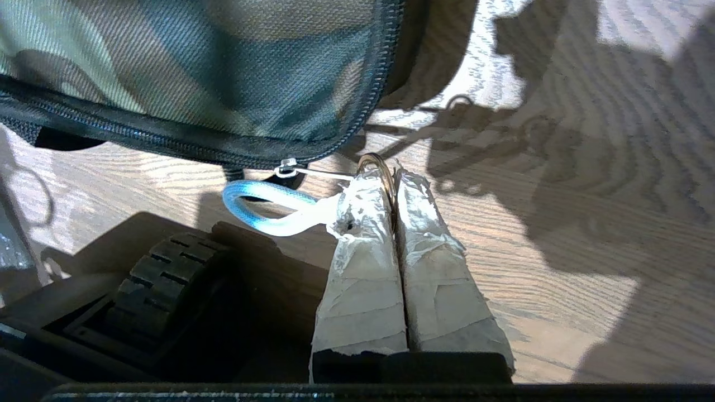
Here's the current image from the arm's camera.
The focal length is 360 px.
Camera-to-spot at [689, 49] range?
about 229 millimetres
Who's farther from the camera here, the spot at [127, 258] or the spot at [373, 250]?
the spot at [127, 258]
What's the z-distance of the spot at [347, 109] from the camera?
about 130 millimetres
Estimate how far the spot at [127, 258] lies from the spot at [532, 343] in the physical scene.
about 505 millimetres
